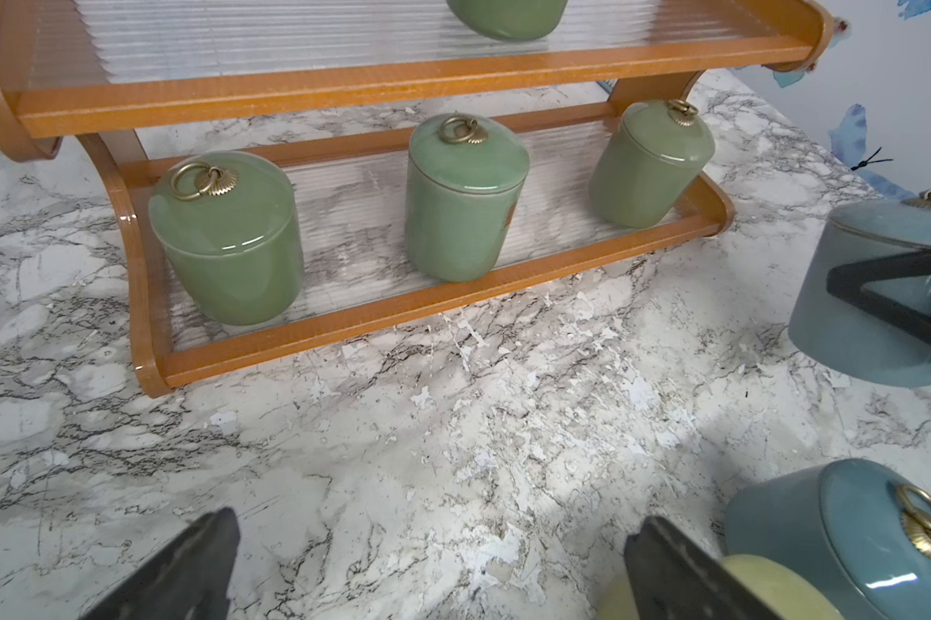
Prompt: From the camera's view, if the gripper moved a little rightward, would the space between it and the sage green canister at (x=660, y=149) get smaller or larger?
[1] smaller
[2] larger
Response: 1

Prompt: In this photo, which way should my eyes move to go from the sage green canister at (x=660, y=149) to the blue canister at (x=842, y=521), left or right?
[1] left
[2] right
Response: 2

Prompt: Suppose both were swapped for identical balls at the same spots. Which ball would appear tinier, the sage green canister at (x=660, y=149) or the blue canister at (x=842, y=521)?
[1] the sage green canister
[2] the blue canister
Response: 1

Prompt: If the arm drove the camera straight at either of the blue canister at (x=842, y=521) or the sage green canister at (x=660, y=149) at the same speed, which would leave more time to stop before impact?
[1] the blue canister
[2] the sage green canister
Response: 2

